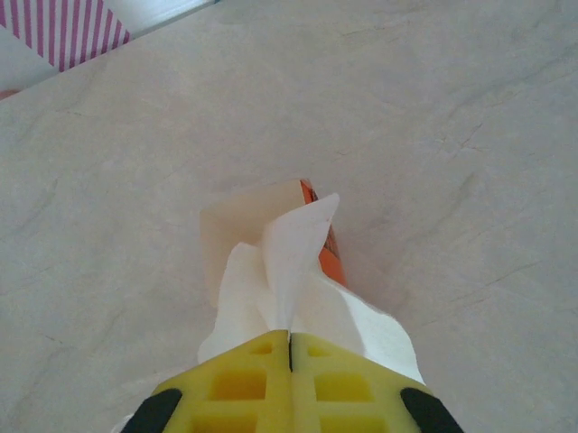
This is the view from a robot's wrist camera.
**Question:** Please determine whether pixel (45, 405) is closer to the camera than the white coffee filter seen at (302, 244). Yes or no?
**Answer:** no

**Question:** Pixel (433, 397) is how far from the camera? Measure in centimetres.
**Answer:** 6.1 centimetres

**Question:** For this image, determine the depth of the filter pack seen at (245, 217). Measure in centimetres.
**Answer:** 15.8 centimetres

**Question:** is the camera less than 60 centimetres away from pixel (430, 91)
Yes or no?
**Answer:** yes

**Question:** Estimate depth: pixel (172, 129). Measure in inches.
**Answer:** 12.2 inches

